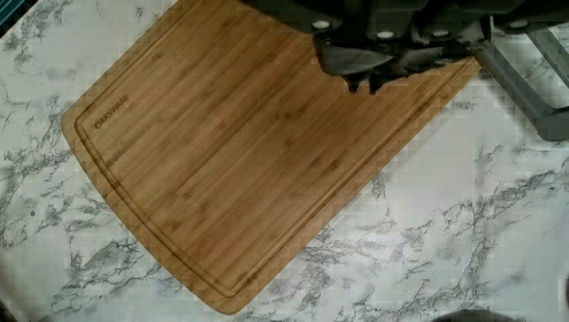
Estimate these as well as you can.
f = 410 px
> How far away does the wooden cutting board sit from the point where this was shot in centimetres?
approx. 44.6 cm
